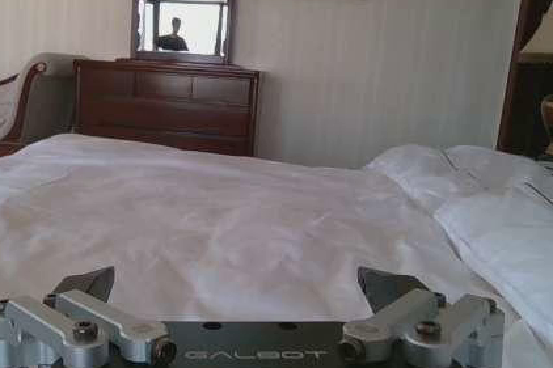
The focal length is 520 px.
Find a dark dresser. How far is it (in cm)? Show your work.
Position in the image: (188, 106)
Opposite edges: (77, 98), (255, 112)
Span in the image = sqrt((255 - 77)^2 + (112 - 98)^2) = 179 px
Actual span ≈ 112.0 cm
Distance = focal length * actual span / span in the image = 520 * 112.0 / 179 = 325.4 cm
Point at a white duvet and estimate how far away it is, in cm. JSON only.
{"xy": [209, 237], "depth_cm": 82.2}
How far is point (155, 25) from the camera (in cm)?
352.2
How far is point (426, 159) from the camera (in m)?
1.427
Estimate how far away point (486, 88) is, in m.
3.275
